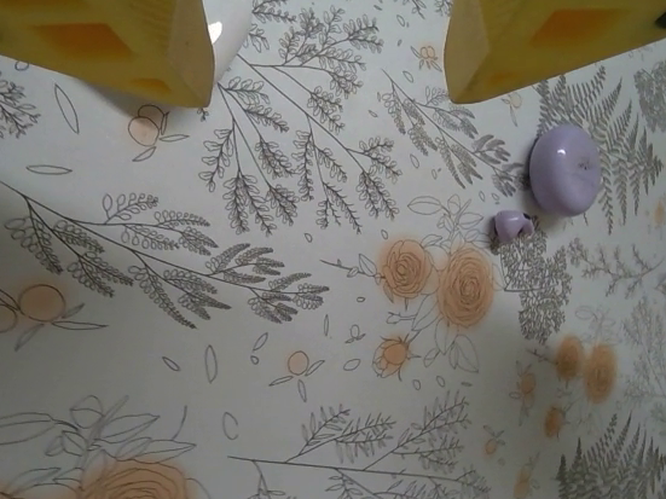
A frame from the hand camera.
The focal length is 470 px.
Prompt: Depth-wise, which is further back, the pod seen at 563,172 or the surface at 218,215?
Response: the pod seen at 563,172

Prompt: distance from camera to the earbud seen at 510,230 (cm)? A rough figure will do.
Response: 23 centimetres

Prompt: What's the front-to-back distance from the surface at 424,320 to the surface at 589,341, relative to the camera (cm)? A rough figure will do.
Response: 8 centimetres

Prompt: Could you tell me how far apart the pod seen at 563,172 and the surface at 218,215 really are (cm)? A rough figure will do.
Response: 18 centimetres

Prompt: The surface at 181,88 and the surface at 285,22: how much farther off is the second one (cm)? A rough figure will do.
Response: 10 centimetres

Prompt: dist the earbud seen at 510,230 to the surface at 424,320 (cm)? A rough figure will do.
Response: 6 centimetres

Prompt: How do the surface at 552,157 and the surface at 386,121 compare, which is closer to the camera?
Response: the surface at 386,121

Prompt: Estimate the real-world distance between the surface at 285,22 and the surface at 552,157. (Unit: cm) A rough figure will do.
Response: 15 centimetres

